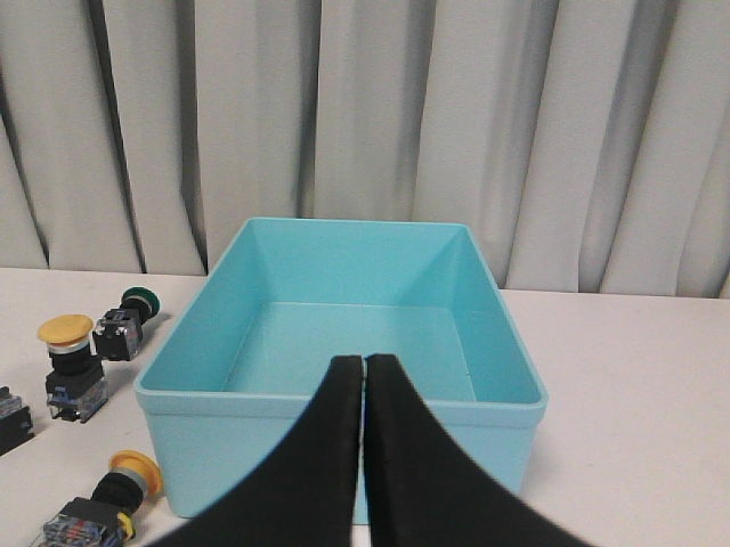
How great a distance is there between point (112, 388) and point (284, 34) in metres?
0.375

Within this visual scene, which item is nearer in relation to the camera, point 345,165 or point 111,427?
point 111,427

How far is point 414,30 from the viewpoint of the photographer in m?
0.567

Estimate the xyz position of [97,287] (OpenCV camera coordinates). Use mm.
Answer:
(-322, 31, 665)

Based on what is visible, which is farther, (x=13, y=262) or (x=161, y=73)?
(x=13, y=262)

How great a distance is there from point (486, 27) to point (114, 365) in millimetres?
478

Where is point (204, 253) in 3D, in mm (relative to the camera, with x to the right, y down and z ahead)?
(-207, -10, 704)

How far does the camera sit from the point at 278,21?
557 millimetres

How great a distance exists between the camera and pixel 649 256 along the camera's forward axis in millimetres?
661

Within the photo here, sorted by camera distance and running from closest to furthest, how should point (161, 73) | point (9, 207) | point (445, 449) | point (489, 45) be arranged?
point (445, 449)
point (489, 45)
point (161, 73)
point (9, 207)

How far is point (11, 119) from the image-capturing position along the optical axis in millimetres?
628

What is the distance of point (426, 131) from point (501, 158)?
9.4cm

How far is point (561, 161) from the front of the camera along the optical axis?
596mm

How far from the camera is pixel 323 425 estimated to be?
0.276 ft

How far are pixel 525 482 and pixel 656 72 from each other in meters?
0.432

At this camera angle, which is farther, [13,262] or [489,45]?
[13,262]

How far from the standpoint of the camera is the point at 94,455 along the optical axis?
421mm

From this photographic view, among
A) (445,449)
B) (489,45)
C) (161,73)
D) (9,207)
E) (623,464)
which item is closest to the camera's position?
(445,449)

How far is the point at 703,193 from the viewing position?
0.619 meters

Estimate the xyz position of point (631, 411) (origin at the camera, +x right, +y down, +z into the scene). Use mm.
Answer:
(226, 130, 486)

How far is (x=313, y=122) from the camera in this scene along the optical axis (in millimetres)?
622

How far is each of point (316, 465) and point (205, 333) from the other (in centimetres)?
38.9

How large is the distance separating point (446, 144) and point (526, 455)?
355 millimetres
